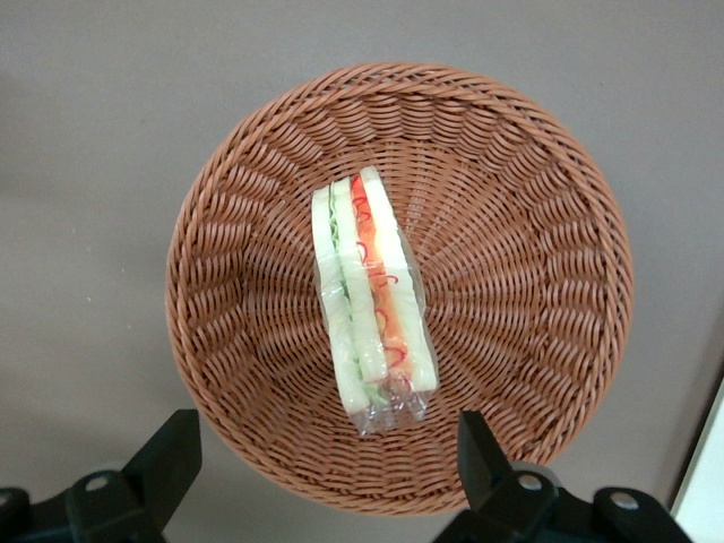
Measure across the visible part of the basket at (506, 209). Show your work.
Real span ~ 29.0 cm
Edge pixels: (192, 395), (603, 179)
Span in the image = sqrt((603 - 192)**2 + (395 - 179)**2) = 464 px
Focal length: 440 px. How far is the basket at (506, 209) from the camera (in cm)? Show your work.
Depth = focal length * real span / span in the image = 440 * 29.0 / 464 = 27.5 cm
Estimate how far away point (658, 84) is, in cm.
30.1
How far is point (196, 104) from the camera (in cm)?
30.7
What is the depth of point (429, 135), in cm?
29.2
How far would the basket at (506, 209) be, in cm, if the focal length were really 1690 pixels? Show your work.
Depth = focal length * real span / span in the image = 1690 * 29.0 / 464 = 105.6 cm
